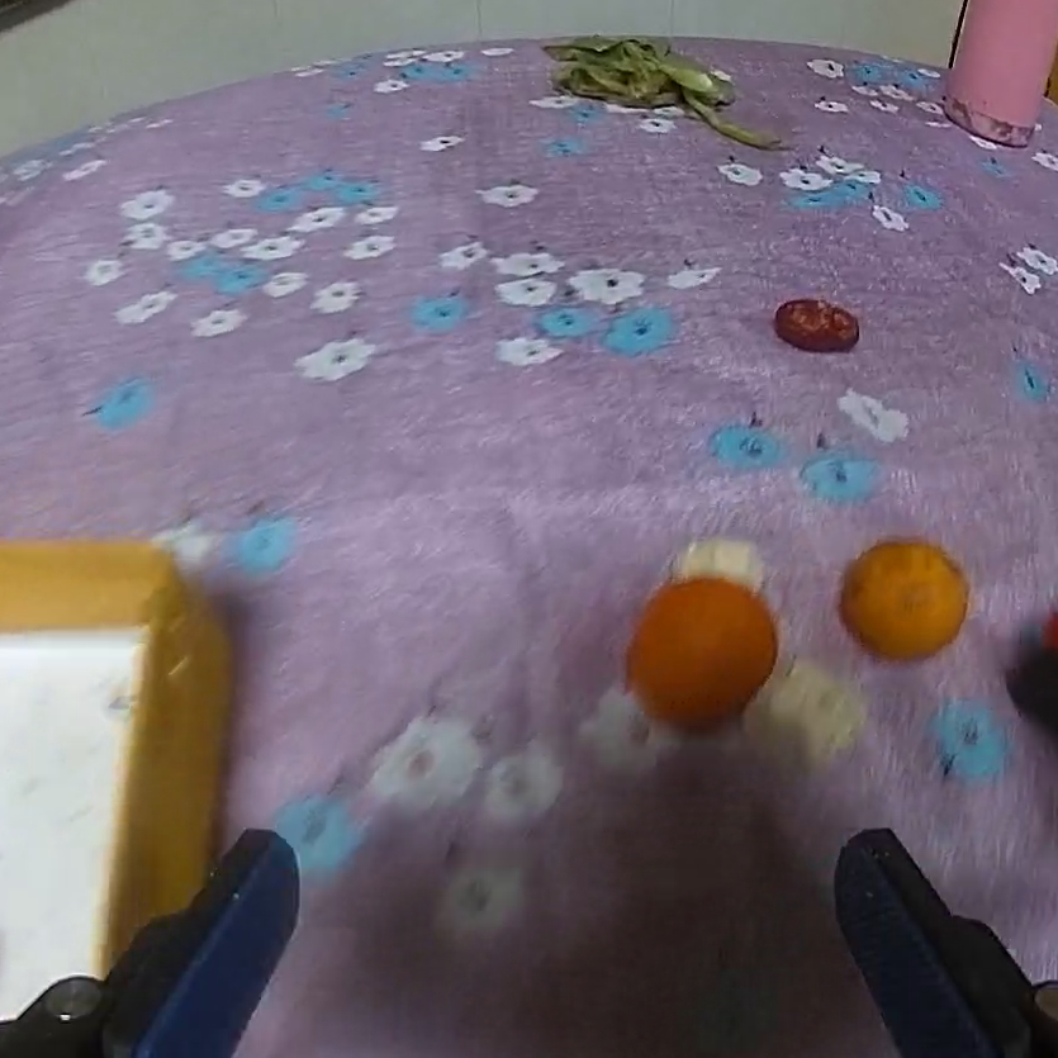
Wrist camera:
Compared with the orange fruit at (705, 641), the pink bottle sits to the right in the photo.
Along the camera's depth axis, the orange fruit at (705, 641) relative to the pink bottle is closer.
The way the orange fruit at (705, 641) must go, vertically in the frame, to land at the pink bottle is up.
